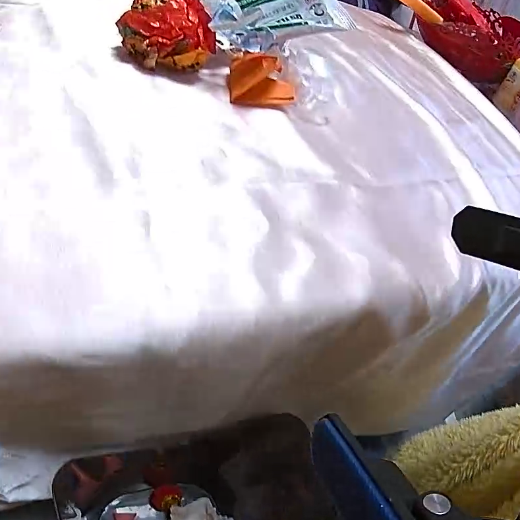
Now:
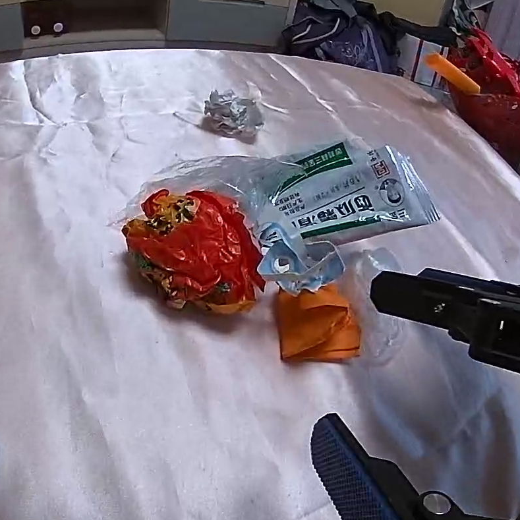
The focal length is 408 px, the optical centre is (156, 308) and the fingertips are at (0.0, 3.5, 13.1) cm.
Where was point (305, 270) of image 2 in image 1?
[250, 43]
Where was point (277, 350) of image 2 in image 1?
[227, 97]
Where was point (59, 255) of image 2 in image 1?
[66, 45]
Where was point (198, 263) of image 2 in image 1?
[167, 27]
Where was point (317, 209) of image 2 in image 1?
[262, 23]
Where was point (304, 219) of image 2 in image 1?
[253, 23]
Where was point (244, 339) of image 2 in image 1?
[201, 87]
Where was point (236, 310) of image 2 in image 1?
[194, 59]
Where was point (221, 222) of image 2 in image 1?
[185, 5]
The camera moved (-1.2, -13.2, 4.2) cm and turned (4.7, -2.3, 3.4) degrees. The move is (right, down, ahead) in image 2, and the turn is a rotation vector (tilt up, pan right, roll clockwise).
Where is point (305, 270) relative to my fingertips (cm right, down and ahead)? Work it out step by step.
Same point in image 1: (250, 43)
Lens distortion: too large to triangulate
Estimated depth: about 16.4 cm
Right of the camera: about 6.3 cm
Down from the camera: about -1.6 cm
Offset = (right, down, depth) - fingertips = (6.3, -1.6, 16.4) - (0.0, 3.5, 13.1) = (6.3, -5.1, 3.3) cm
Is that point where the fingertips would close? no
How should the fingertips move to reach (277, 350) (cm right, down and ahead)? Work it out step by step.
Same point in image 1: (227, 97)
Lens distortion: too large to triangulate
Estimated depth: about 18.7 cm
Right of the camera: about 5.7 cm
Down from the camera: about 2.0 cm
Offset = (right, down, depth) - fingertips = (5.7, 2.0, 18.7) - (0.0, 3.5, 13.1) = (5.7, -1.5, 5.6) cm
Is that point where the fingertips would close? no
